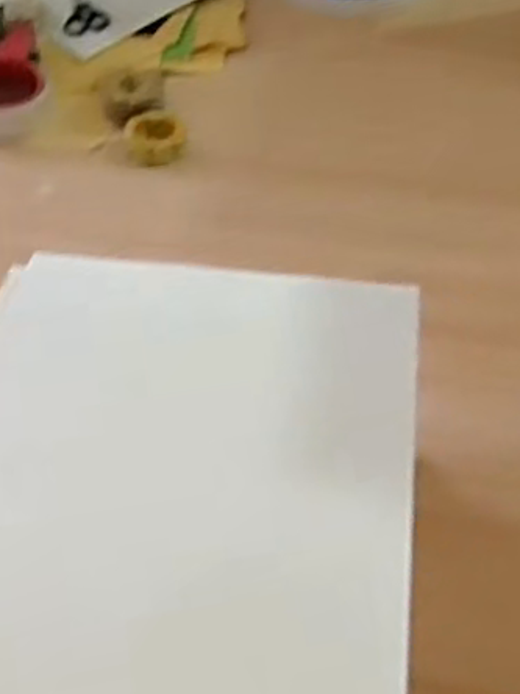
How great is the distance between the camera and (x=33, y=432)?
1.871ft

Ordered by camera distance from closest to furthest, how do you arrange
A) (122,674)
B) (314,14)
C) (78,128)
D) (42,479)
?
(122,674) < (42,479) < (78,128) < (314,14)

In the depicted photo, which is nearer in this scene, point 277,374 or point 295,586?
point 295,586

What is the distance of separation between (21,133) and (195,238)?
223 millimetres

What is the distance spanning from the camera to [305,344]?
0.595m

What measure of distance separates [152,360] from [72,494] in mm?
96

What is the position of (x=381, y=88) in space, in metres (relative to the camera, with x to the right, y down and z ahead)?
(0.140, -0.296, 1.085)

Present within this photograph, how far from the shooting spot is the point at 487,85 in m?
1.086

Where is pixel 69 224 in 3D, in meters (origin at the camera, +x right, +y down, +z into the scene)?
(-0.195, -0.125, 0.978)

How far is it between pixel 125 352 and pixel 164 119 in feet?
1.523

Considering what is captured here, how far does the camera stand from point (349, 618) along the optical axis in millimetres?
496

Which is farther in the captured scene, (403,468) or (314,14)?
(314,14)

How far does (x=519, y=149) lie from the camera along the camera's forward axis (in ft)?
3.394

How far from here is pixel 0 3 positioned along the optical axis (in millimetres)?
1037

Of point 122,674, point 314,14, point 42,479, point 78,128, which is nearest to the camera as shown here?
point 122,674

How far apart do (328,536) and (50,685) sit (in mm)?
156

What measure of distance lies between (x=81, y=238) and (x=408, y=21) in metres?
0.485

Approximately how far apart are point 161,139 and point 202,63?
14.3cm

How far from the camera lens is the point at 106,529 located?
539 mm

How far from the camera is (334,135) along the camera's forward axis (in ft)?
3.462

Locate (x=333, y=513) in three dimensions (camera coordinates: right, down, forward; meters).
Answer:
(0.039, 0.088, 0.532)

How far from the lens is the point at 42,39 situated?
1.083 m

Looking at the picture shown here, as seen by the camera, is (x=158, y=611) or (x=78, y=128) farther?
(x=78, y=128)
